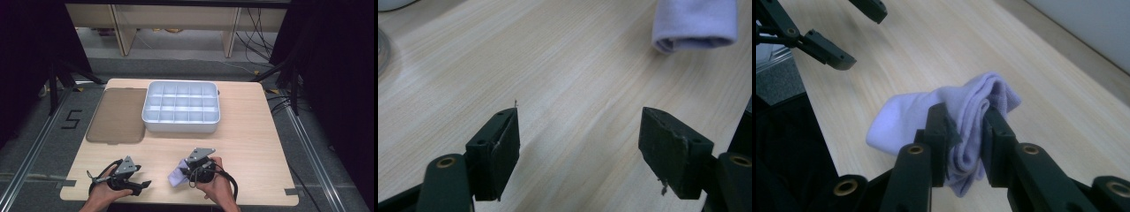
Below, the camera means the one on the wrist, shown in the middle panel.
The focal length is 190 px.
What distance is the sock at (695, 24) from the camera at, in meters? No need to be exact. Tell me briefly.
In this image, the depth of the sock at (695, 24) is roughly 0.12 m.
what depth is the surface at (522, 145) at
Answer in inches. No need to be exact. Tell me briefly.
The camera sees the surface at (522, 145) at a depth of 5 in.
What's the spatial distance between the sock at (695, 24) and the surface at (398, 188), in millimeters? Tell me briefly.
distance from the sock at (695, 24) to the surface at (398, 188) is roughly 201 mm
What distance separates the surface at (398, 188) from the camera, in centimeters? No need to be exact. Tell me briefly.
Measured from the camera, the surface at (398, 188) is 11 cm away.
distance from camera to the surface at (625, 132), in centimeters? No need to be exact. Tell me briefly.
The camera sees the surface at (625, 132) at a depth of 13 cm.
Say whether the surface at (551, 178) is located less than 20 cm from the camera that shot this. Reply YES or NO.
YES
